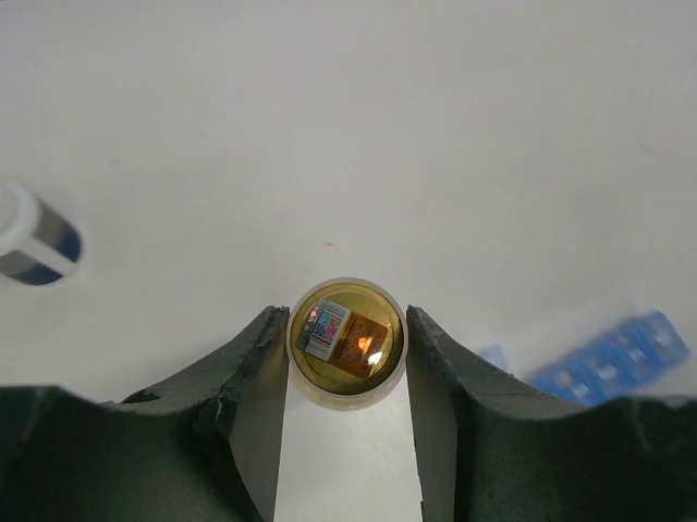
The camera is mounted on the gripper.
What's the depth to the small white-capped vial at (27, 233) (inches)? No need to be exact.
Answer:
9 inches
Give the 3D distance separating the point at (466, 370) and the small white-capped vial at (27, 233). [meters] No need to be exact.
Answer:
0.26 meters
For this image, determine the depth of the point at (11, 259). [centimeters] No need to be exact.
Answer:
24 centimeters
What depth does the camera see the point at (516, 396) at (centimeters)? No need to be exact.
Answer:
7 centimeters
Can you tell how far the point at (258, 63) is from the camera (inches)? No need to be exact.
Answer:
15 inches
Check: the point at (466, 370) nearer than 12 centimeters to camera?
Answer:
yes
